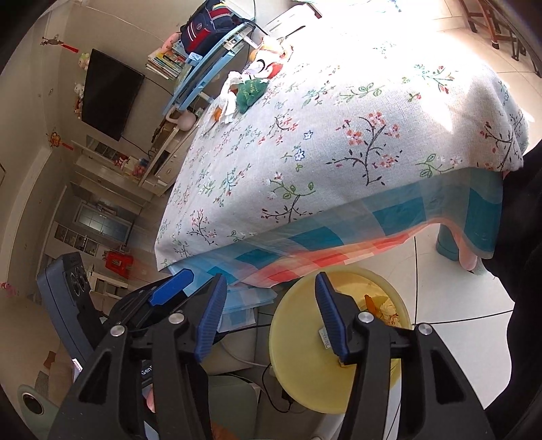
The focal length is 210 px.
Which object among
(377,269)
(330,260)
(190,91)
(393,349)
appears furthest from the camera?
(190,91)

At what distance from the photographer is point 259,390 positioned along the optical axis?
19.24 inches

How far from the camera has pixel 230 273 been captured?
36.7 centimetres

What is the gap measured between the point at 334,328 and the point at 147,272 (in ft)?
8.00

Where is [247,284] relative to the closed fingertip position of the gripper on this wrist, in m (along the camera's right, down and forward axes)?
(-0.057, 0.093, 0.330)

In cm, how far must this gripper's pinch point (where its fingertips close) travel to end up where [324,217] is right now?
9.8

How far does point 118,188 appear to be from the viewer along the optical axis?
10.911ft

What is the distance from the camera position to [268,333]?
1.937ft

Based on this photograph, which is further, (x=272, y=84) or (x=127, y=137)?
(x=127, y=137)

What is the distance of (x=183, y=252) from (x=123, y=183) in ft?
13.35

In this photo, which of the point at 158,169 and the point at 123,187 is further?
the point at 123,187

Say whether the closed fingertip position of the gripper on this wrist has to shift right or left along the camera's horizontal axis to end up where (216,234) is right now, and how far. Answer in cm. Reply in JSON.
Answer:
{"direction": "left", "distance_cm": 6.4}

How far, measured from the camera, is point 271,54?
0.25 m

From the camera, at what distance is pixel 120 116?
1.58 m

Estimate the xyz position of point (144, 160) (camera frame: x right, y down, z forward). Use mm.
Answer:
(-1615, -861, 2177)

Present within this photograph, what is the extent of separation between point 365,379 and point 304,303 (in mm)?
298

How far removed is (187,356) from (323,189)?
13.5 centimetres

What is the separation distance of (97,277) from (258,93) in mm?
3578

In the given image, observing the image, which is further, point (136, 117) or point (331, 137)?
point (136, 117)

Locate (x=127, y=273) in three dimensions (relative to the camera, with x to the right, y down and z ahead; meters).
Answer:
(-2.492, 0.795, 2.898)

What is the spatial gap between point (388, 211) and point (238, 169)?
0.501 feet

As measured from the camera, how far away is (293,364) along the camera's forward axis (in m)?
0.29

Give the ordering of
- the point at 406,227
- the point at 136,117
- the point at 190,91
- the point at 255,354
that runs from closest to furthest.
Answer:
the point at 406,227
the point at 255,354
the point at 190,91
the point at 136,117

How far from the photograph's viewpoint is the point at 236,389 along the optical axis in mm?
400

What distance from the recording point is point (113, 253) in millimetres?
2838

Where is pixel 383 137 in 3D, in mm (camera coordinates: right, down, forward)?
(69, -55, 105)

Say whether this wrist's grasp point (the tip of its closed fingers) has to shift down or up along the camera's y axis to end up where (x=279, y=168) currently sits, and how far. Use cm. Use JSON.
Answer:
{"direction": "up", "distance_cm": 8.1}
